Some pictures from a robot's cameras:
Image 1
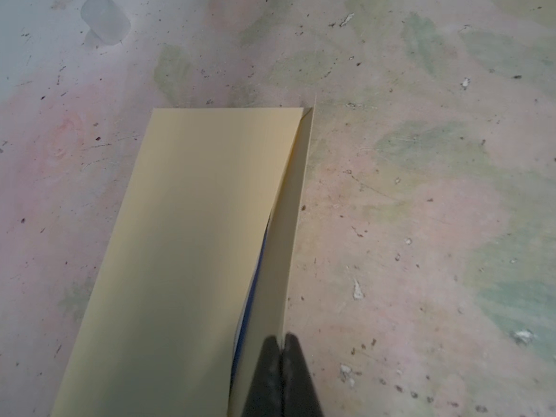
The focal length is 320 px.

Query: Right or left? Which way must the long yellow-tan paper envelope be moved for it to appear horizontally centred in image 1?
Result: right
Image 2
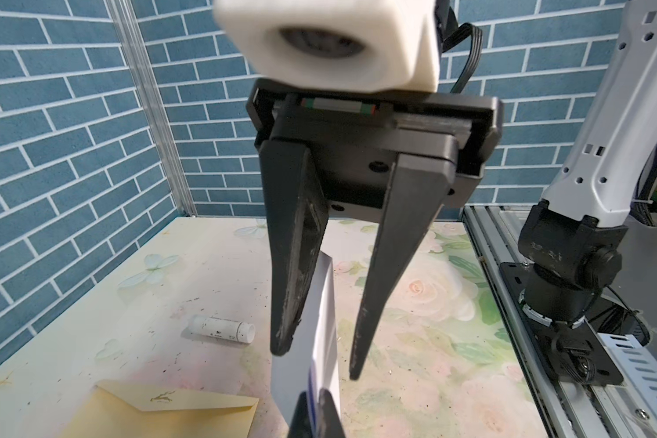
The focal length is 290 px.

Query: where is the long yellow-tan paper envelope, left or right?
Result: left
